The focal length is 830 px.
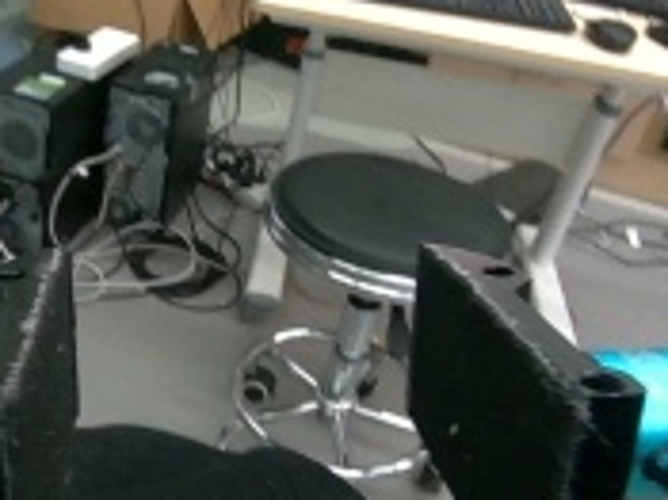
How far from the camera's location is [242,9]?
2696 mm

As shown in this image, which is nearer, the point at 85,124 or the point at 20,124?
the point at 20,124

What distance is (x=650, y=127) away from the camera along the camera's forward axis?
243.7cm

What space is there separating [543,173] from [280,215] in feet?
4.406

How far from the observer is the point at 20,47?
254.8cm

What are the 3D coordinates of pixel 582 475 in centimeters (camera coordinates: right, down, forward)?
(2.1, 2.0, 7.8)

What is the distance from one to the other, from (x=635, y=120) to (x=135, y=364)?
1.591 meters

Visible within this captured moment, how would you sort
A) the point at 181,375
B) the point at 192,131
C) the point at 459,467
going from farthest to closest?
the point at 192,131 > the point at 181,375 > the point at 459,467

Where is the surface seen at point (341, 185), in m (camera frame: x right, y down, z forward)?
(0.004, -0.086, 1.131)

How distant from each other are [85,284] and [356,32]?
72.7 cm

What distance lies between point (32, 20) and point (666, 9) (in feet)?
6.656

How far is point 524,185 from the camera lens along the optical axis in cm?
220.8

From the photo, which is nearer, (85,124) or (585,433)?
(585,433)

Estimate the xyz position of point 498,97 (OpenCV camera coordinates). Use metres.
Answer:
(0.329, -0.319, 1.854)

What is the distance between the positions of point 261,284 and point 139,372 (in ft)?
1.043

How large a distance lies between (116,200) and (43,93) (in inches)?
12.99

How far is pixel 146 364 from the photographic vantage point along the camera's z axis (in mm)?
1466

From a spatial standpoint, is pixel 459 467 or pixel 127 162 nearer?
pixel 459 467

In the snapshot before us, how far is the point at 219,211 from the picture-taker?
1.944 metres

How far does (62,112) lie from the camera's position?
1524mm

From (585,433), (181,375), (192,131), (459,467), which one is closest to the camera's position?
(585,433)

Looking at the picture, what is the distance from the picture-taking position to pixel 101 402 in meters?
1.363

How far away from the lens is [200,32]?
96.00 inches
